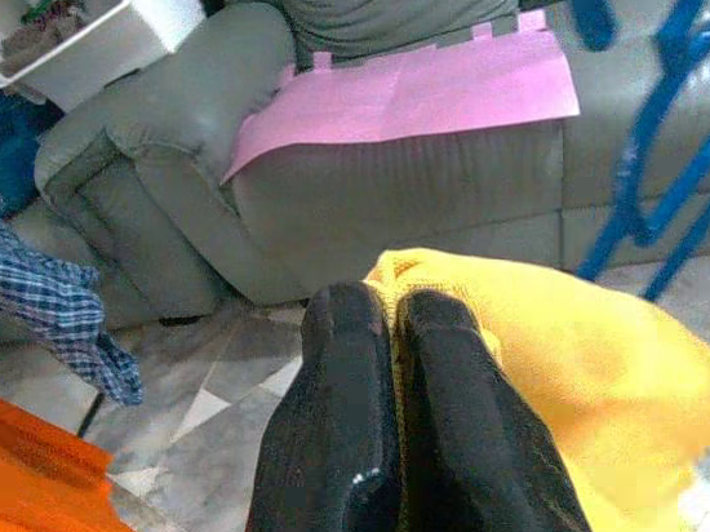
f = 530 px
* **point (396, 4) distance from viewpoint:** 1104 mm
* **point (235, 326) distance from viewpoint:** 1213 mm
* **point (498, 91) distance from viewpoint:** 793 mm
* **point (150, 518) distance from viewpoint:** 918 mm
* **point (416, 151) distance from viewpoint:** 779 mm
* **point (342, 341) distance from viewpoint:** 73 mm
